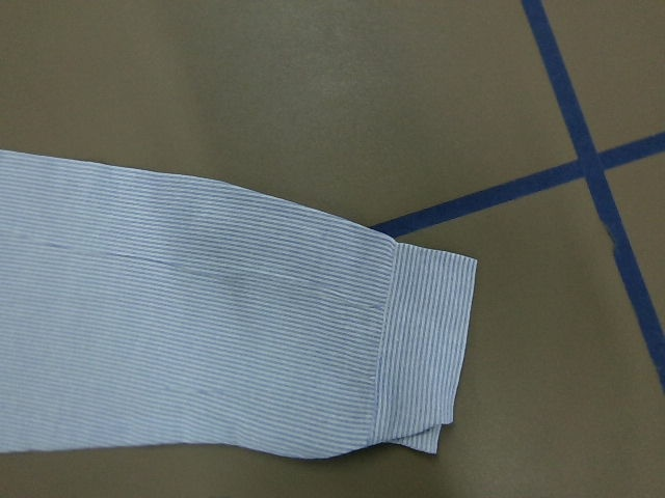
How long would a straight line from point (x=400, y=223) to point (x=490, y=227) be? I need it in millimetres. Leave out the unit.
48
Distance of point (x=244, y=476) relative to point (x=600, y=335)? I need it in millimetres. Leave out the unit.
203
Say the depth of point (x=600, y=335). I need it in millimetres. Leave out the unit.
247
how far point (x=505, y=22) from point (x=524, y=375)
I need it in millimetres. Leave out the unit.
190
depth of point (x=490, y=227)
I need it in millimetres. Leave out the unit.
257
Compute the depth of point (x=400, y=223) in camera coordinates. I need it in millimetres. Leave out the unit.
262
